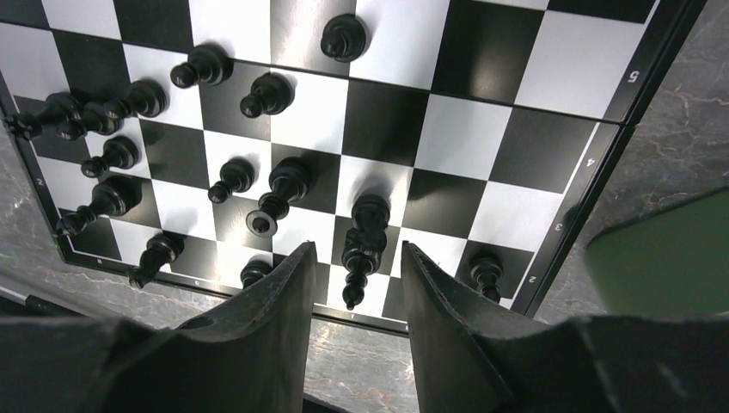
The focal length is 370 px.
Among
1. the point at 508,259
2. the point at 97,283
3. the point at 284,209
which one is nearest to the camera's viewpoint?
the point at 284,209

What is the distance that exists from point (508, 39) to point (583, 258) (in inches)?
4.79

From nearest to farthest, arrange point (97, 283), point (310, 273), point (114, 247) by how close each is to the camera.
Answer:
point (310, 273)
point (114, 247)
point (97, 283)

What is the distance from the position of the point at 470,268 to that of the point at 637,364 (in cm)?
15.4

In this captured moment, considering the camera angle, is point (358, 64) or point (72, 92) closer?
point (358, 64)

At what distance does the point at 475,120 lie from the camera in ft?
0.47

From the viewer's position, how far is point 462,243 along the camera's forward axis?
0.576 ft

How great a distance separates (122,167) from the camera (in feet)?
0.58

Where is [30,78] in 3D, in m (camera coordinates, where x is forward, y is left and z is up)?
(0.166, 0.150, 0.058)

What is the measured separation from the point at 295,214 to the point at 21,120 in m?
0.12

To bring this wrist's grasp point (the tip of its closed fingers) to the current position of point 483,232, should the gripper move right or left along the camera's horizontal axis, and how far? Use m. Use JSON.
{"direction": "right", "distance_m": 0.058}

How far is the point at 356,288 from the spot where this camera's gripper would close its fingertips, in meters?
0.02

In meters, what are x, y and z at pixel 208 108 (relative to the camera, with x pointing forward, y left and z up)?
(0.159, 0.067, 0.042)

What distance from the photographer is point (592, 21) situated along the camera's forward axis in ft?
0.40

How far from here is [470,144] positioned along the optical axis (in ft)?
0.49

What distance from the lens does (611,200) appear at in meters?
0.17

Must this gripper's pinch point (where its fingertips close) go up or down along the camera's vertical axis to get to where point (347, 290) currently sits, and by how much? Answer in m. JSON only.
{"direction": "down", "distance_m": 0.019}

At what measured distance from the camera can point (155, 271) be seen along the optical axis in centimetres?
19.0

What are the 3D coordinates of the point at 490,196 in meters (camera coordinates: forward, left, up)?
(0.160, -0.055, 0.005)

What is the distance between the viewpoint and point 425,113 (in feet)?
0.48

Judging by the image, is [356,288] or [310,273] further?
[356,288]

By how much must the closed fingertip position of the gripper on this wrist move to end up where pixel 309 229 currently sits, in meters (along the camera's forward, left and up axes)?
(0.036, 0.025, 0.007)

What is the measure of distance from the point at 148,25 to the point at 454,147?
0.430ft

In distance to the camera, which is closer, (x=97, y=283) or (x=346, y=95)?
(x=346, y=95)

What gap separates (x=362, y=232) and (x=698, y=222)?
0.464 ft

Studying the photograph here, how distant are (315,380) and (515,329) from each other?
253 mm

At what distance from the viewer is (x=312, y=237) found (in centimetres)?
18.8
